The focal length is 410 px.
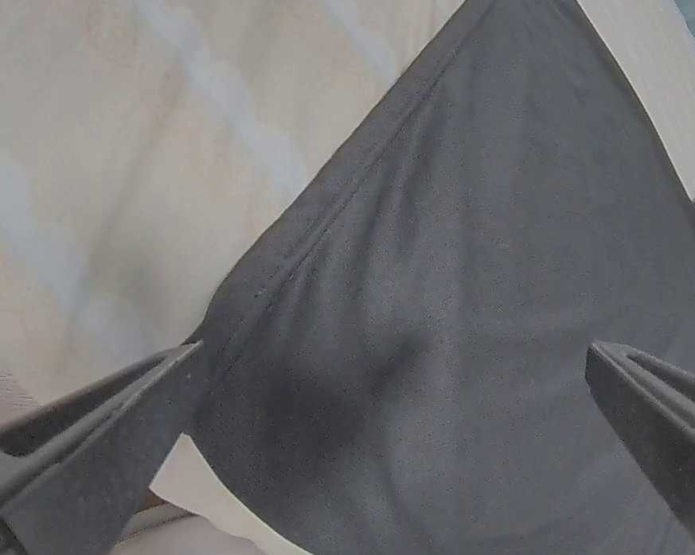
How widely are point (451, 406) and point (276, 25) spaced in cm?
17.5

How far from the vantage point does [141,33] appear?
0.375ft

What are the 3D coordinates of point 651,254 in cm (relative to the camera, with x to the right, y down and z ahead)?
(27.1, -0.5, 31.8)

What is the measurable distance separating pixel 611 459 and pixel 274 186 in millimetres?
292

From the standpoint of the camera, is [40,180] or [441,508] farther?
[441,508]

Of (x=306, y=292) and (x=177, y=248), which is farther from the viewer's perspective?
(x=306, y=292)

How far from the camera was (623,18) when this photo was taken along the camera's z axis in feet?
1.315

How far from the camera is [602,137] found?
286 millimetres

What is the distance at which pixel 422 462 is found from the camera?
0.556 feet

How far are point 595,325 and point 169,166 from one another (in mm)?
263

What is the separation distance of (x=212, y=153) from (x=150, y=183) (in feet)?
0.075

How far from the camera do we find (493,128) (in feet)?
0.671

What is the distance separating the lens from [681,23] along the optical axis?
30.05 inches

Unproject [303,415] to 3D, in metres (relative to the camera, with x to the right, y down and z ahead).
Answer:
(-0.015, 0.047, 0.144)

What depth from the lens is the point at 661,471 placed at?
2.60 inches

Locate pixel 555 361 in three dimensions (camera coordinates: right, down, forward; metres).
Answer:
(0.115, 0.053, 0.223)

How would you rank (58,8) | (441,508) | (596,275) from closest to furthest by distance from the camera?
1. (58,8)
2. (441,508)
3. (596,275)

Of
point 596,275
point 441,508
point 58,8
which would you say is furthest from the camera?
point 596,275

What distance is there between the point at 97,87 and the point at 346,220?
0.318 ft

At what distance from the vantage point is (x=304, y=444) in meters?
0.144

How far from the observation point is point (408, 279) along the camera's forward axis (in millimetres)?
168

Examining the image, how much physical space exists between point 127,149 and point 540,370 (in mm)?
216

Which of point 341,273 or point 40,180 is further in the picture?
point 341,273
